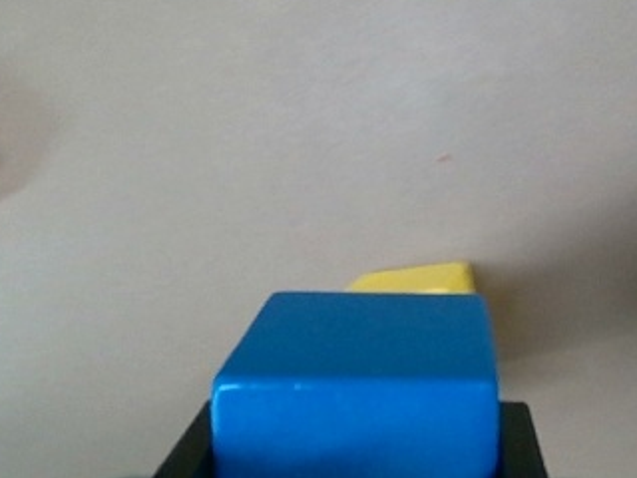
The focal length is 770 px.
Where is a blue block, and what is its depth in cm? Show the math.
Location: (357, 401)
Edges: (215, 464), (494, 464)
Size in pixels = 494 - 215 = 279 px
Real size ≈ 4.9 cm
Distance from the camera = focal length × real size / size in pixels = 770 × 4.9 / 279 = 13.5 cm
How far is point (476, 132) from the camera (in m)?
0.33
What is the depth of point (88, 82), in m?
0.38
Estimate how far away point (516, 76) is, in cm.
32.7
